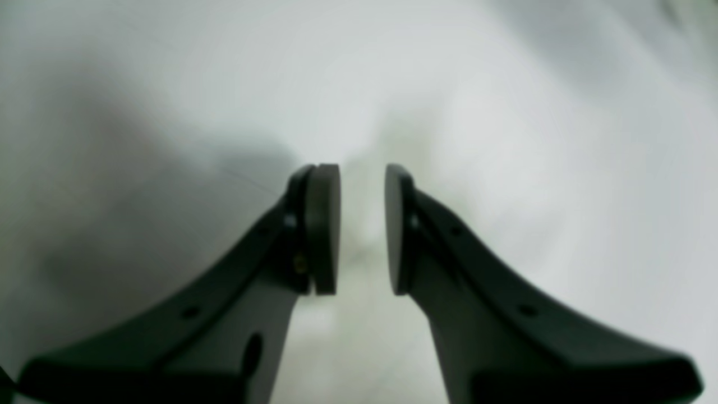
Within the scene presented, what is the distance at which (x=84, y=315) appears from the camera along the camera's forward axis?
16.6 centimetres

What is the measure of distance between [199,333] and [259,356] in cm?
2.7

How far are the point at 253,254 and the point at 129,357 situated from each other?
0.033 m

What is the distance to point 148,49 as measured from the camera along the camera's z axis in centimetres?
19.8

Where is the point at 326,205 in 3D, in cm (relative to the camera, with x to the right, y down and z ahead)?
(-1.0, 0.1, 9.0)

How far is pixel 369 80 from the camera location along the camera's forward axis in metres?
0.203

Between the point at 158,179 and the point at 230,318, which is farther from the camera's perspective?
the point at 158,179

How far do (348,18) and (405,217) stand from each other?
18.1 centimetres

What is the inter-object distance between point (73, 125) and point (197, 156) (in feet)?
0.257

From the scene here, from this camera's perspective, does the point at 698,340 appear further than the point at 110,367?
Yes

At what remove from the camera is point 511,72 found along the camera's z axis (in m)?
0.210

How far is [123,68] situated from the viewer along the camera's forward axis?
195 millimetres

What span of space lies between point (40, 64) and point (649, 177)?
0.402m

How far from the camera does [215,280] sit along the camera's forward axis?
6.6 cm

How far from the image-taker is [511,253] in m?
0.186

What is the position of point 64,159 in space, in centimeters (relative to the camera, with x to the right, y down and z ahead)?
(-17.7, -2.6, 18.1)

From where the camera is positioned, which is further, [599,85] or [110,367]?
[599,85]

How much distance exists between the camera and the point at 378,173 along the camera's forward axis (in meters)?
0.192

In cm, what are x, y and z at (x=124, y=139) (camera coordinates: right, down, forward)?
(-14.3, -3.8, 18.6)

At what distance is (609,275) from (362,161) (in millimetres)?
168

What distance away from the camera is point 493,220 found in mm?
190
